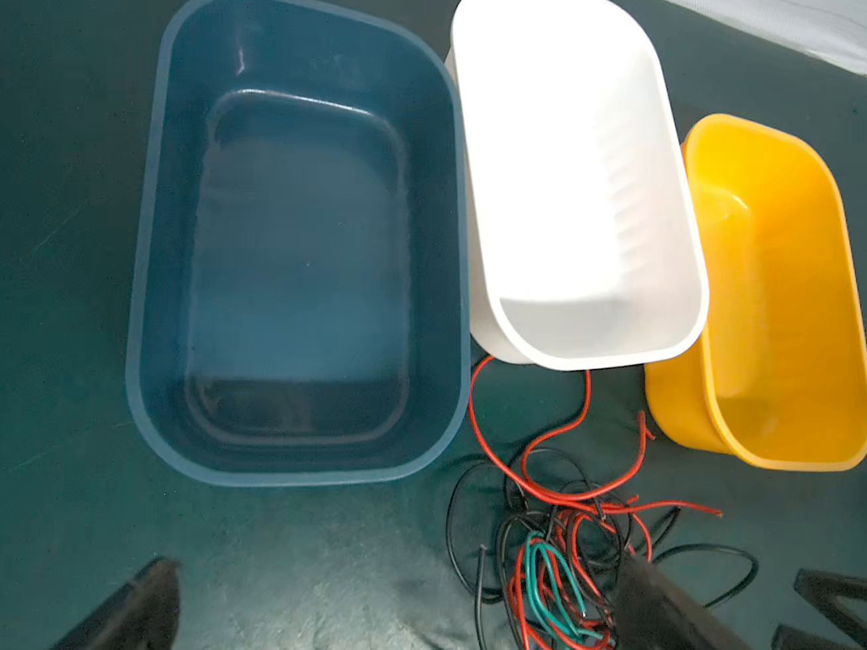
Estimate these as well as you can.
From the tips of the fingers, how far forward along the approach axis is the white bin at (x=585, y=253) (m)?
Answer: Roughly 0.278 metres.
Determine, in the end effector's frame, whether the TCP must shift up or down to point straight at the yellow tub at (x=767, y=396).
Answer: Down.
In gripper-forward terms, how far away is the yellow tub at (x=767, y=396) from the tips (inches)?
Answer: Roughly 10.0 inches.
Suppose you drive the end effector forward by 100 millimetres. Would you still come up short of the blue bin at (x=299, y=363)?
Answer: Yes.
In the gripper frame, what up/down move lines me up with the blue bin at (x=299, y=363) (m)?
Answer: Down 0.051 metres.
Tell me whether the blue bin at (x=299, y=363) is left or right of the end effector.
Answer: Left.
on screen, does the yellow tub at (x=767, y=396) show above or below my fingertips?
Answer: Above.
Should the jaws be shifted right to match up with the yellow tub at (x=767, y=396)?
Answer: Yes.
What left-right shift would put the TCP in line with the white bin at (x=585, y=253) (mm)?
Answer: Right 157 millimetres.
